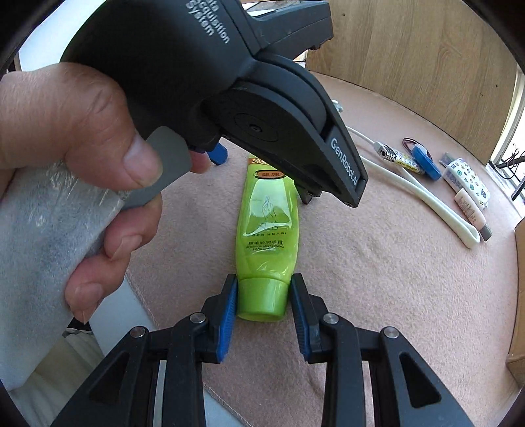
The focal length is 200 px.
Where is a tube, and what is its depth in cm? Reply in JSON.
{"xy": [267, 223], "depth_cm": 13.3}
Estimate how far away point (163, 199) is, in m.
0.180
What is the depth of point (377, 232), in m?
0.153
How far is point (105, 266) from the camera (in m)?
0.065
